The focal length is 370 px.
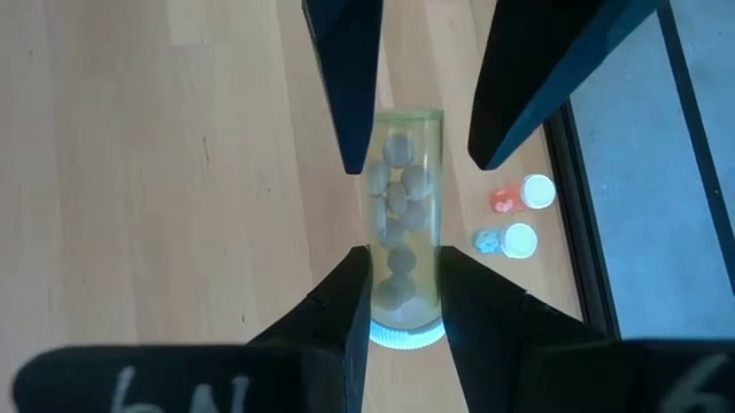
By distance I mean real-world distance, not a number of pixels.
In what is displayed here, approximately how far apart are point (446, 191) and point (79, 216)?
0.984 ft

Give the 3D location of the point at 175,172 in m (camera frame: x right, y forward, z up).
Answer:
(-0.155, 0.303, 0.026)

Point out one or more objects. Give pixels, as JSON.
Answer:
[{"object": "clear greenish pill bottle", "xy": [403, 224]}]

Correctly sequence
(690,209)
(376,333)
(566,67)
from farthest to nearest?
(690,209) → (376,333) → (566,67)

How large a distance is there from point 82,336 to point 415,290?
0.950 feet

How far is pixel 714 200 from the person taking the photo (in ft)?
4.357

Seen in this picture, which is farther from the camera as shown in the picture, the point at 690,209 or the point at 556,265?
the point at 690,209

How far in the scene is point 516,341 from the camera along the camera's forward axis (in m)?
0.060

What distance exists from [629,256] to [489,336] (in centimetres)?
147.1

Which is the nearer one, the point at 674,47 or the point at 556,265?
the point at 556,265

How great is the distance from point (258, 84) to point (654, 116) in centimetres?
155.6

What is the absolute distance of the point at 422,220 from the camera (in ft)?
0.310

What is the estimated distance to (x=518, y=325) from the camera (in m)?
0.063

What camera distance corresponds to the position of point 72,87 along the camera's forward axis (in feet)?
0.989

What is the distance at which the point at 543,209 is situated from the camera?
13.59 inches

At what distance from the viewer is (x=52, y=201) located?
287mm

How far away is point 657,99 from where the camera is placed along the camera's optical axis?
4.471 feet

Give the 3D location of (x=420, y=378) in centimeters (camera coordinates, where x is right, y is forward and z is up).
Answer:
(4.5, 29.5, -13.8)
